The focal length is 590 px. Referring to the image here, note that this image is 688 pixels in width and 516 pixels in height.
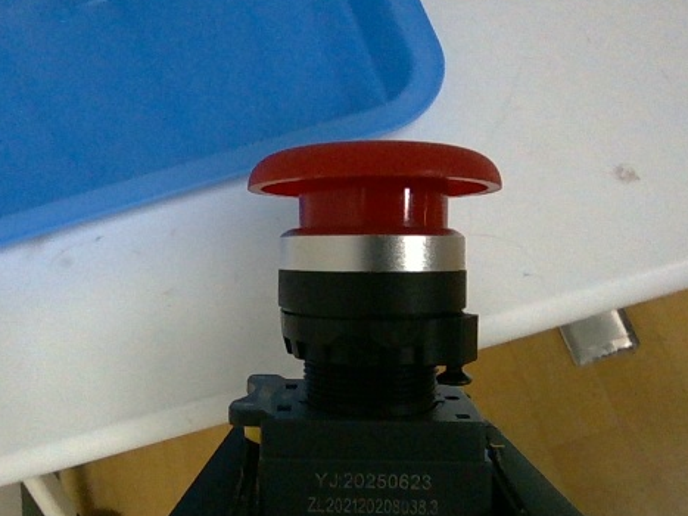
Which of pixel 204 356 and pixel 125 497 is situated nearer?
pixel 204 356

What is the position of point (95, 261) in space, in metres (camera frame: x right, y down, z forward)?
(-0.119, 0.002, 0.273)

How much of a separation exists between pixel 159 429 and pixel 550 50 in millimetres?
268

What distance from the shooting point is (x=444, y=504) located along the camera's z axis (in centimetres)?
7.7

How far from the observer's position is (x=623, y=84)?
308mm

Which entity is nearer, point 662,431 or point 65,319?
point 65,319

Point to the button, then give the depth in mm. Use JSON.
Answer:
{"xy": [373, 300], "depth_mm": 79}

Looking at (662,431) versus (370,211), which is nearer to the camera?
(370,211)

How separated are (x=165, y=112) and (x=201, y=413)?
0.151 metres

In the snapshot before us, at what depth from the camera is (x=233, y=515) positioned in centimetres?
7.0

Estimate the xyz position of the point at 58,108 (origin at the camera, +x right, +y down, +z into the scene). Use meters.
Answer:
(-0.148, -0.077, 0.299)

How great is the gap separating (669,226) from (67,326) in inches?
10.97

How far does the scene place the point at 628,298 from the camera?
0.269 m

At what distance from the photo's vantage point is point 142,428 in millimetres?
242

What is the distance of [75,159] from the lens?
28.6 centimetres

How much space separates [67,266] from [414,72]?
184mm

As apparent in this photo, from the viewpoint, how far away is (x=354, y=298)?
0.080m

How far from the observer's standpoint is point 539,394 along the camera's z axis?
1.078m
